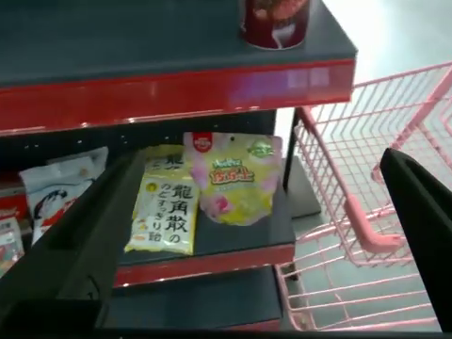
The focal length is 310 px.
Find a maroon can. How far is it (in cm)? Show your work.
Pixel: (274, 19)
Endpoints: (241, 24), (307, 24)
Size in pixels = 307 - 241 = 66 px
True size ≈ 5.8 cm
Distance = focal length × true size / size in pixels = 310 × 5.8 / 66 = 27.2 cm
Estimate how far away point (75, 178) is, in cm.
64.5
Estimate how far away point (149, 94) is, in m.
0.269
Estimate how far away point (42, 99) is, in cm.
26.1
